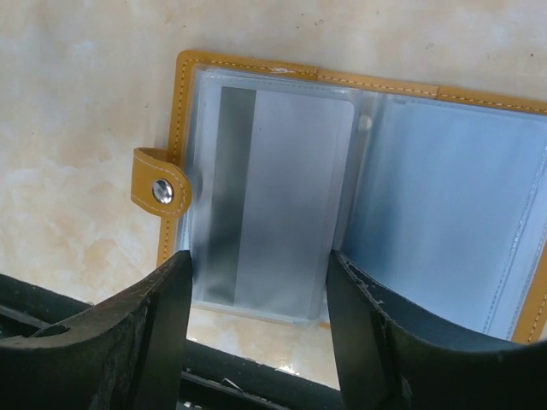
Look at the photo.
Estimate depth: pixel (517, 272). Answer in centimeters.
13.7 cm.

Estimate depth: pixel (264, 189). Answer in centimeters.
13.9 cm.

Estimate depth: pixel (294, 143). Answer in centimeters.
13.4 cm.

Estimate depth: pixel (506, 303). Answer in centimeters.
14.0 cm.

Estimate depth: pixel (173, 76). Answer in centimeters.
15.8 cm.

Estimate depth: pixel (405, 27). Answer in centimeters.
13.2 cm.

